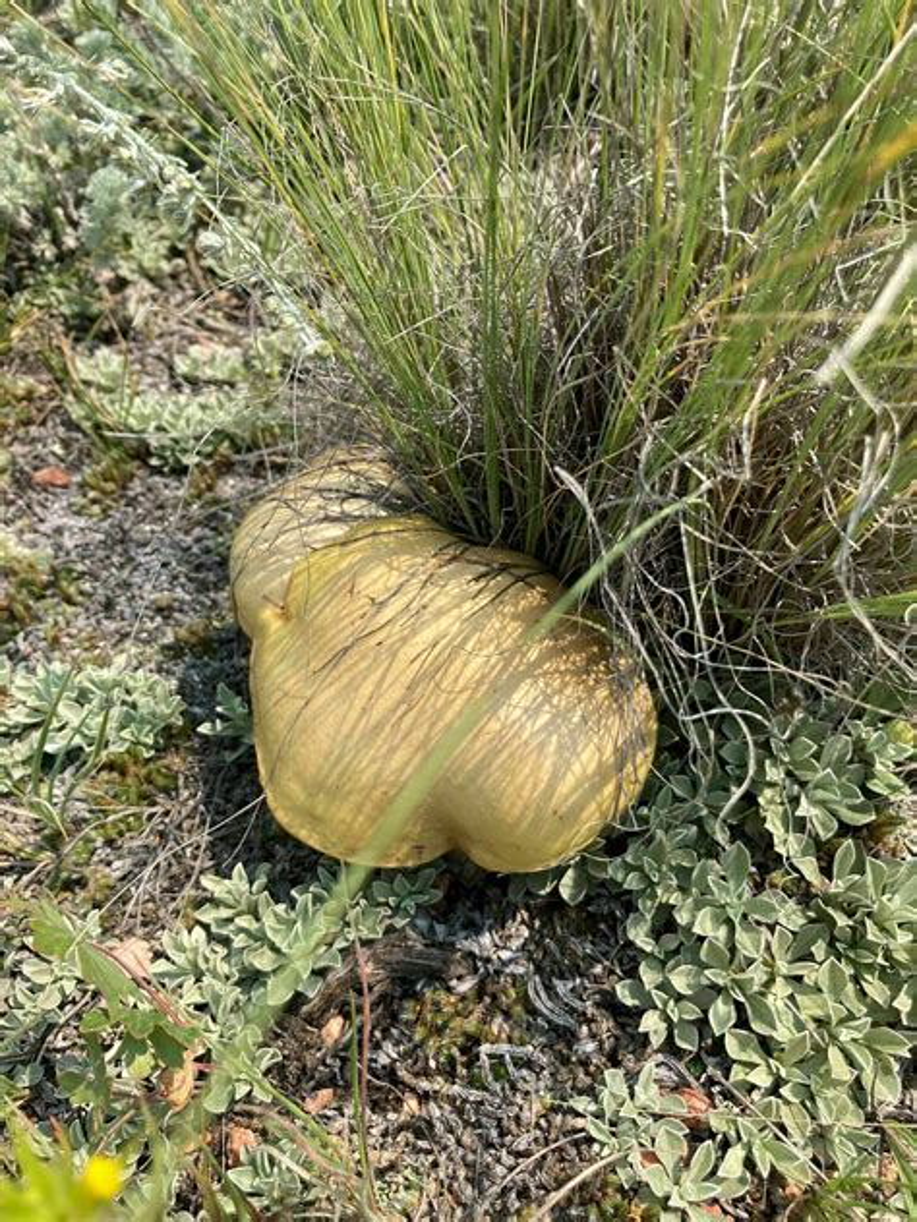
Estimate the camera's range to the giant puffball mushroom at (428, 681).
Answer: Approximately 0.51m
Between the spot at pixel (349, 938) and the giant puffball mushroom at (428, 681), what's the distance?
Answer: Approximately 0.09m
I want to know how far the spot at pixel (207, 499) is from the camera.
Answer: Approximately 0.66m
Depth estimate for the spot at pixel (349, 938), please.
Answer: Approximately 0.53m
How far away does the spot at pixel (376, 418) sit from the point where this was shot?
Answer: Approximately 0.55m
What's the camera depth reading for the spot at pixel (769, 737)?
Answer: Approximately 0.54m
